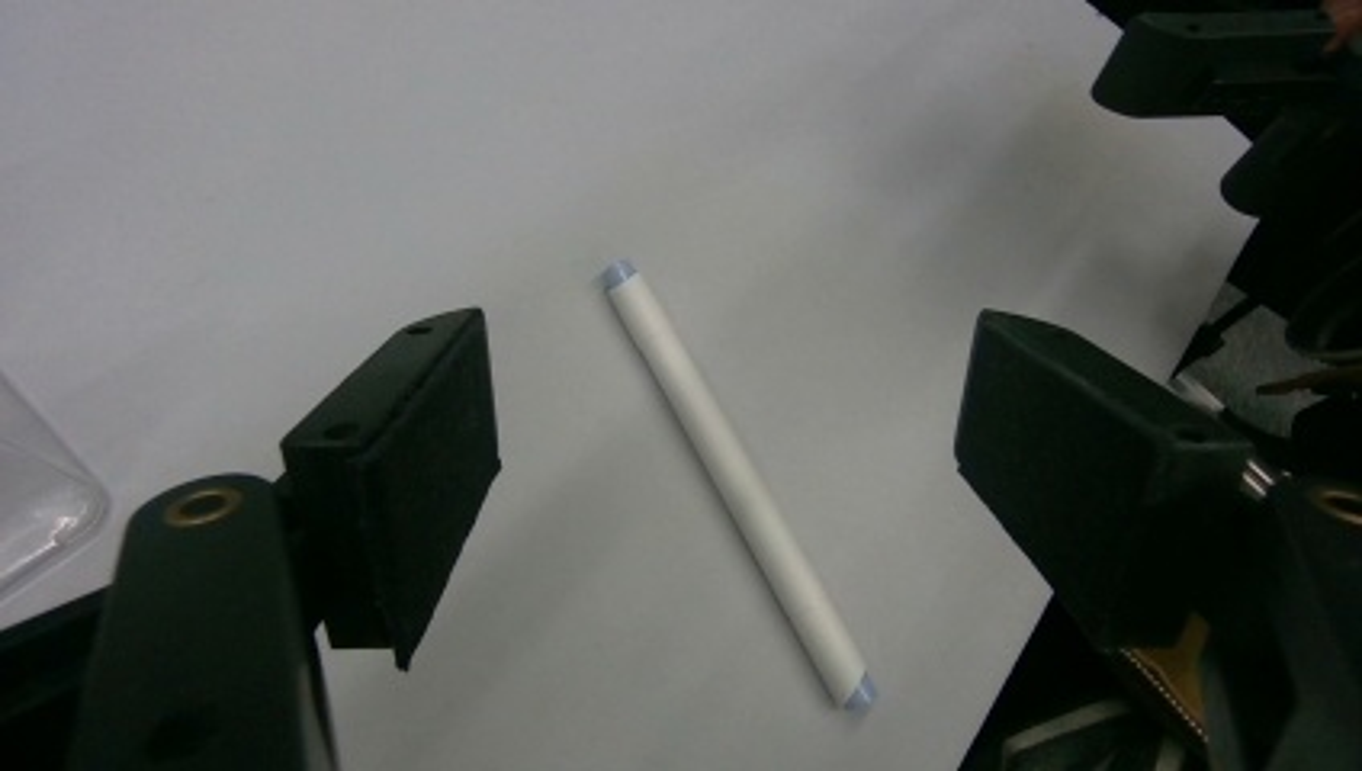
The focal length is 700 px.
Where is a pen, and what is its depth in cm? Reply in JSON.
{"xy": [734, 480], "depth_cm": 20.7}
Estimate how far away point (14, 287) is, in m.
0.19
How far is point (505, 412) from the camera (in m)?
0.21
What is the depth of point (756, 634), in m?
0.20
